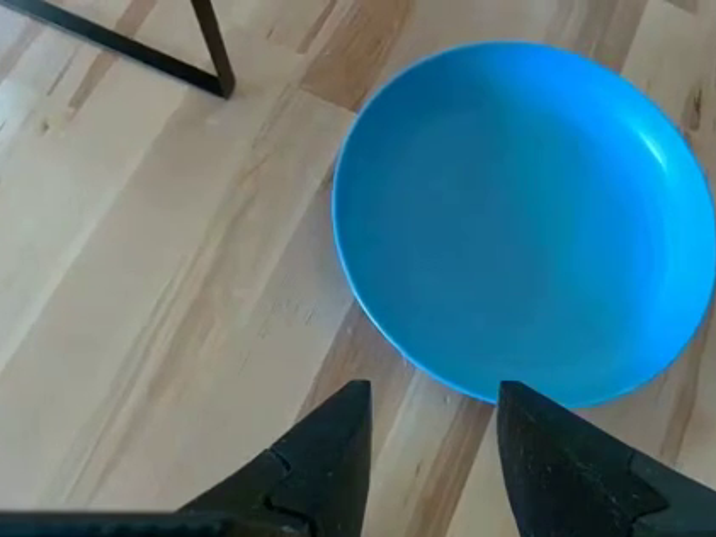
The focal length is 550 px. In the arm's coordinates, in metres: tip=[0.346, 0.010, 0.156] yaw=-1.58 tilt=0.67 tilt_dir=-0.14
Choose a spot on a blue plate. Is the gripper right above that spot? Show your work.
Blue plate: at (521, 206)
Spot straight below the gripper: (378, 454)
Error right in the picture: about 0.078 m
Error up in the picture: about 0.133 m
Picture right, in the arm's axes = (cos(yaw), sin(yaw)) = (cos(-1.58), sin(-1.58)) = (-0.009, -1.000)
Picture up, in the arm's axes = (-sin(yaw), cos(yaw)) = (1.000, -0.009)
Move = error right * picture right + error up * picture up = 0.078 * (-0.009, -1.000) + 0.133 * (1.000, -0.009) = (0.132, -0.079) m
Target = tip + move = (0.346, 0.010) + (0.132, -0.079) = (0.478, -0.069) m
Length of the move = sqrt(0.132^2 + (-0.079)^2) = 0.154 m
Lined up (within 0.02 m)? 0.154 >= 0.02, so no
